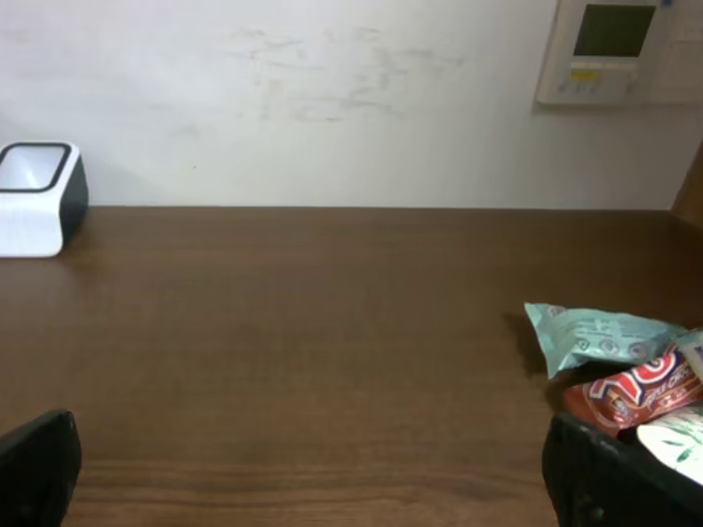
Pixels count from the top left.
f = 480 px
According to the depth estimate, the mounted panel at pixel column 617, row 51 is 23 in from the camera.
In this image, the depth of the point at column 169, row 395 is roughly 13 in.
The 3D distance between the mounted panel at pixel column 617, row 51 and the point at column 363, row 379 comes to 20 in.
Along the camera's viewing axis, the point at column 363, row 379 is 14 in out.
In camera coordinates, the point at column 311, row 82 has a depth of 22 in.
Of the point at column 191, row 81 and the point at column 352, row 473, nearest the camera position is the point at column 352, row 473.
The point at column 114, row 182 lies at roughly 23 in from the camera.
